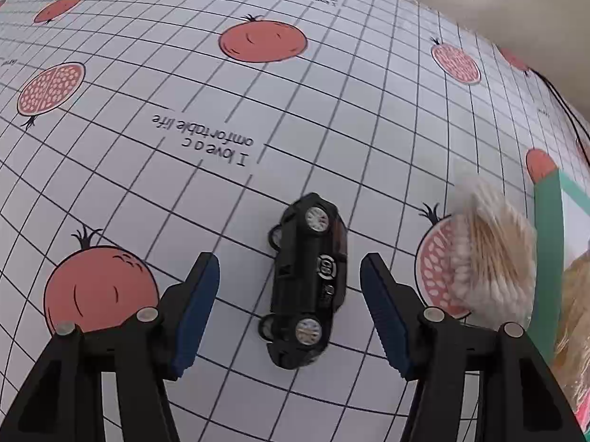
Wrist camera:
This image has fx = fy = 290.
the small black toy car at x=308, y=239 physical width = 0.028 m
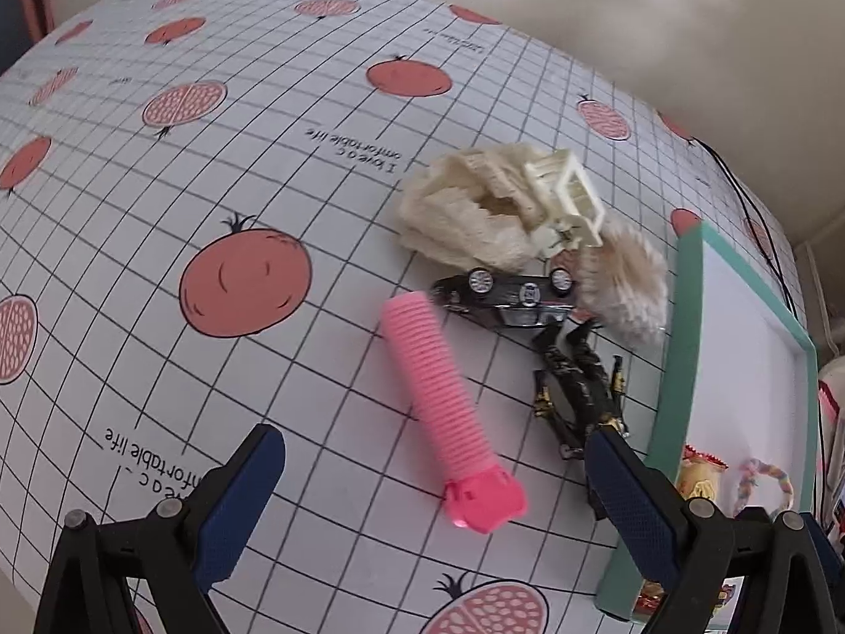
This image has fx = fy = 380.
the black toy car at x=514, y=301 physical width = 0.024 m
